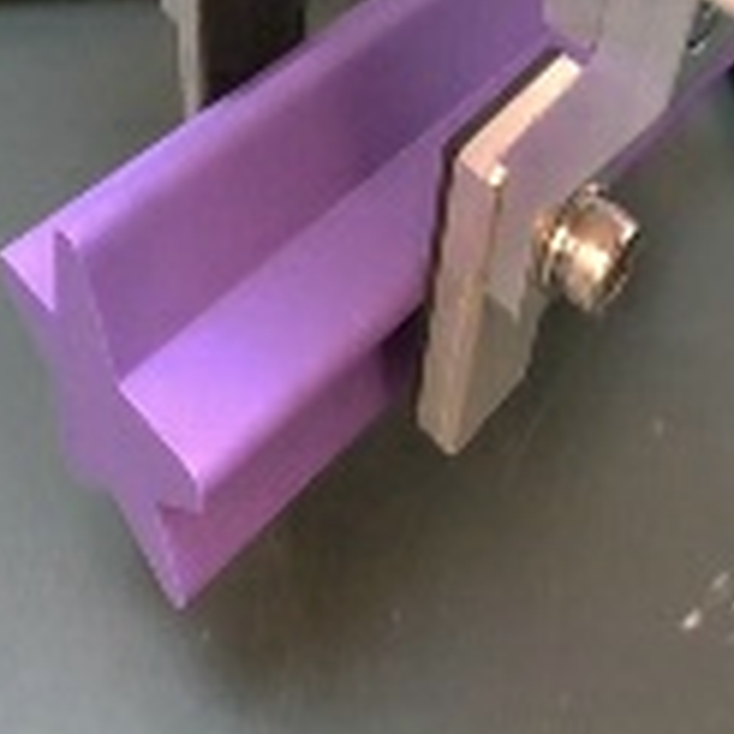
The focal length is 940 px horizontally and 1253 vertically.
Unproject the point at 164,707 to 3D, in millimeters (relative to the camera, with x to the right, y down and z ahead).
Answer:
(-33, 41, 146)

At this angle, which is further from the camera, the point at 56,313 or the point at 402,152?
the point at 402,152

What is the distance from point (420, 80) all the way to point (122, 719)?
0.289 ft

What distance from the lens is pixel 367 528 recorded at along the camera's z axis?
0.17 meters

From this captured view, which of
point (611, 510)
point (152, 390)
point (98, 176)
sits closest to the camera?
point (152, 390)

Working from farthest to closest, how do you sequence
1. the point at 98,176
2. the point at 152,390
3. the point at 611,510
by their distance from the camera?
the point at 98,176
the point at 611,510
the point at 152,390

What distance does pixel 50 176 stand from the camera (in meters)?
0.21

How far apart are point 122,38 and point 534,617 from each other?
0.15m

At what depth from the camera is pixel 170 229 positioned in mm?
117

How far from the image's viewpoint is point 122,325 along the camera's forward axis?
0.11 meters

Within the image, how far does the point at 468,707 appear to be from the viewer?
0.15 metres

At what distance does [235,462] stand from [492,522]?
70 millimetres

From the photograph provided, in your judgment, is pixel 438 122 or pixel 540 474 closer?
pixel 438 122

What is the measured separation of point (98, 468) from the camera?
0.427 feet

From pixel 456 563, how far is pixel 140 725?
58mm

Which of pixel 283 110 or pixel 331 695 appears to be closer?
pixel 283 110

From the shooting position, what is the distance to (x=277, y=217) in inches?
5.08

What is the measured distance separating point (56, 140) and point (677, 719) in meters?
0.16

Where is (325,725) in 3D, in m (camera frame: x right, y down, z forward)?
(-0.007, 0.043, 0.146)

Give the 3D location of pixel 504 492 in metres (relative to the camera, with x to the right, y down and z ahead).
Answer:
(0.025, 0.017, 0.172)

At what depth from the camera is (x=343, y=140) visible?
0.446 ft

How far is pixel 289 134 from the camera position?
5.06 inches
